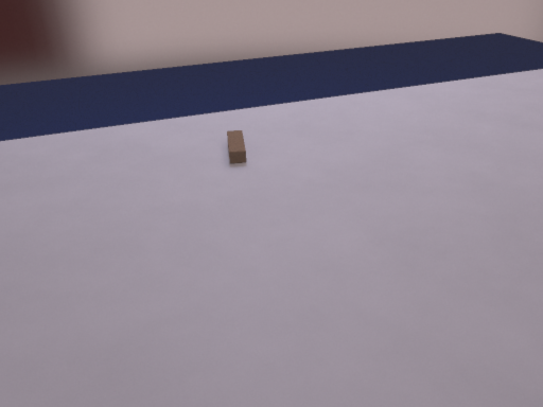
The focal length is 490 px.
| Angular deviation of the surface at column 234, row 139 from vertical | 90° |
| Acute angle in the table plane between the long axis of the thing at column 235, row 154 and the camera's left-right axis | 83° |
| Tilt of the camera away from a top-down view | 61° |
